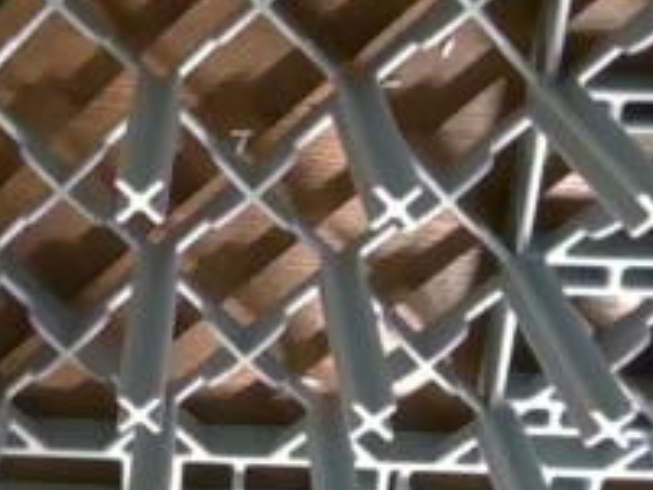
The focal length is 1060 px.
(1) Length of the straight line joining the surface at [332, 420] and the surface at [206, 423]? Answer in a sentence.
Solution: They're about 1.8 inches apart.
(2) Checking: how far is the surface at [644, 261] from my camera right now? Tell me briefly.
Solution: Close to 12.7 inches.
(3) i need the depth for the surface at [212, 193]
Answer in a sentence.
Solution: The depth is 12.5 inches.
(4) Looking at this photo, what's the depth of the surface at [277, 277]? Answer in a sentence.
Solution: The depth is 13.1 inches.
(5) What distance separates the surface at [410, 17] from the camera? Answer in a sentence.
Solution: That's 11.7 inches.
